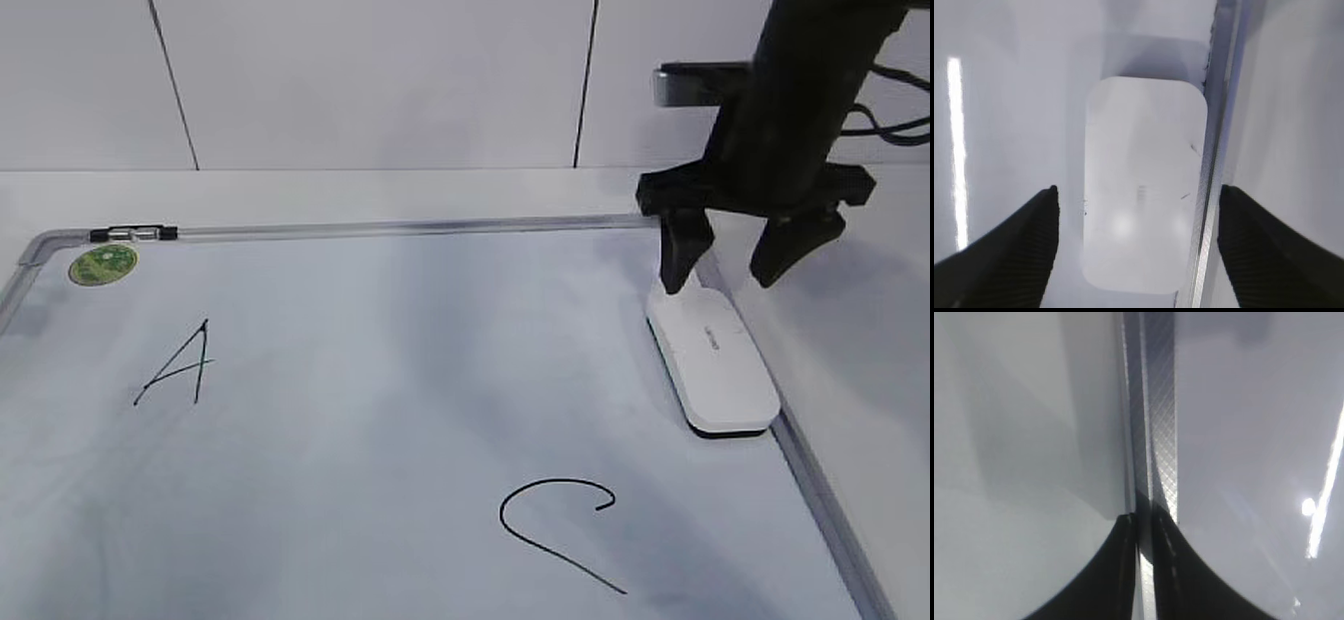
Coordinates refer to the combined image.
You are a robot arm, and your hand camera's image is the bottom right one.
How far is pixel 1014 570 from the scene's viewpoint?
12.4cm

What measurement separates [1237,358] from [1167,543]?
0.066 meters

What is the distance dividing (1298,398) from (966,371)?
11.2 cm

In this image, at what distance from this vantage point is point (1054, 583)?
0.130 m

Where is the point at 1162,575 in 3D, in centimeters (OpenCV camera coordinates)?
(0.7, 3.3, 8.6)

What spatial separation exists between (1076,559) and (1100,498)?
2.8cm

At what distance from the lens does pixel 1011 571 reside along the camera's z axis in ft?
0.405

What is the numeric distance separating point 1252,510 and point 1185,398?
6.0 centimetres

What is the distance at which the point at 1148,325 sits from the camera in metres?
0.098

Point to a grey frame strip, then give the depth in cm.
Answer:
[1155, 407], 10.9 cm

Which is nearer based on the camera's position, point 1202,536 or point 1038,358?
point 1038,358

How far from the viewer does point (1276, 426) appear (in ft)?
0.402

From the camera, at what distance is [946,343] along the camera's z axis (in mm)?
88

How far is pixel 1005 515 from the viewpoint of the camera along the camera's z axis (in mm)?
113

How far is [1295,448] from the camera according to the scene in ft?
0.419

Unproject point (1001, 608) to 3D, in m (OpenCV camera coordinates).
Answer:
(-0.056, 0.062, 0.130)
